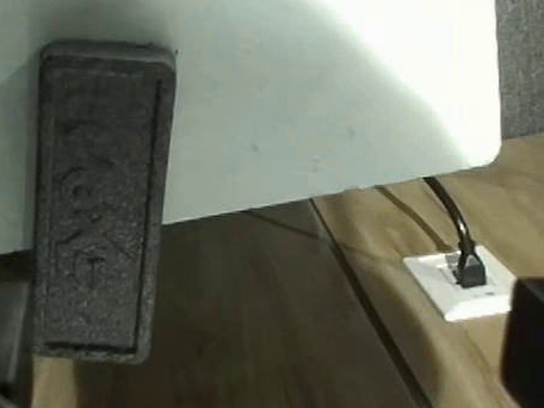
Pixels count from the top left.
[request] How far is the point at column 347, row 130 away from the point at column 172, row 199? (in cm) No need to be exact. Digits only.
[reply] 7
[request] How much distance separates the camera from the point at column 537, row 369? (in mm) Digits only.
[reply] 159
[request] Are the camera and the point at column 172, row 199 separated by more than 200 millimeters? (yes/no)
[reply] yes
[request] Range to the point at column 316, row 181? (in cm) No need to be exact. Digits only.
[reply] 36
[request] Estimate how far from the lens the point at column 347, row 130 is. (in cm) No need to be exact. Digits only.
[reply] 36
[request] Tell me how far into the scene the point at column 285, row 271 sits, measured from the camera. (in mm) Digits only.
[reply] 981
